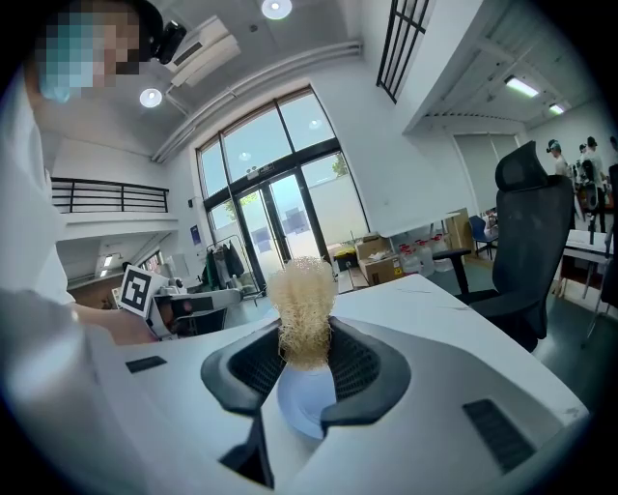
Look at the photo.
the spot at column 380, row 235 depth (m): 2.0
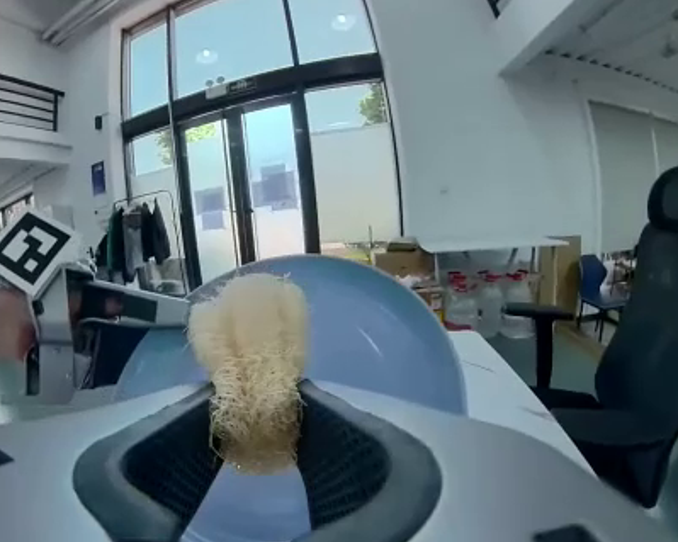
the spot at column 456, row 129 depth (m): 2.3
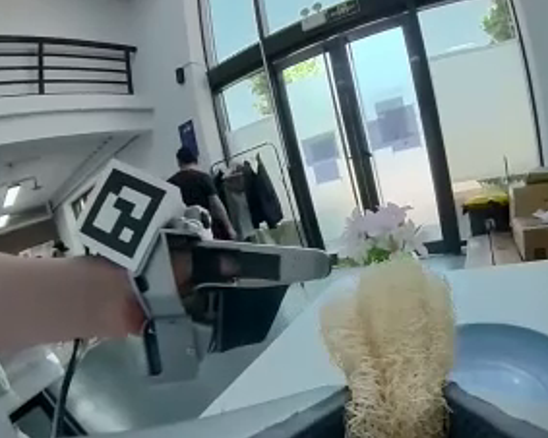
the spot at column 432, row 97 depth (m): 2.3
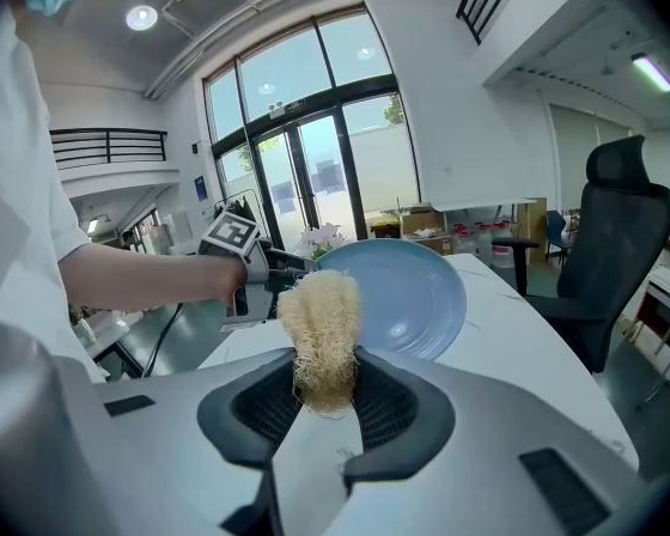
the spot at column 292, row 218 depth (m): 3.0
